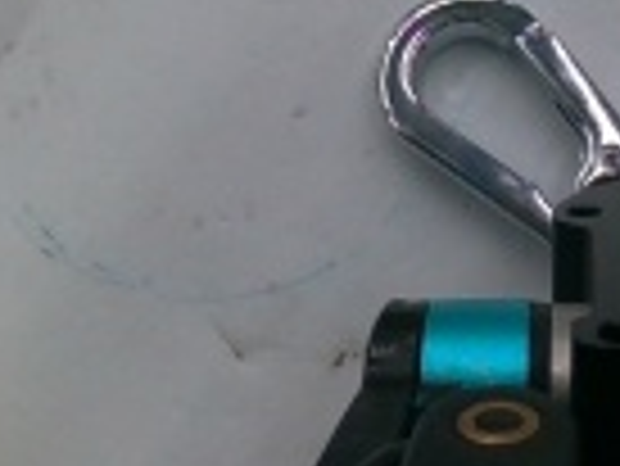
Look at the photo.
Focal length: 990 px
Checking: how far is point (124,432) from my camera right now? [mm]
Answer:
134 mm
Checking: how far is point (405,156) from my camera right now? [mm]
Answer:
130 mm
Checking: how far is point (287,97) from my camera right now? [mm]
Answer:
136 mm
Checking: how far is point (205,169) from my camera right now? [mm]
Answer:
138 mm
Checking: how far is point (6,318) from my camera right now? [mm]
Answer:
142 mm
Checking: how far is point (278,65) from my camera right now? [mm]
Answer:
137 mm
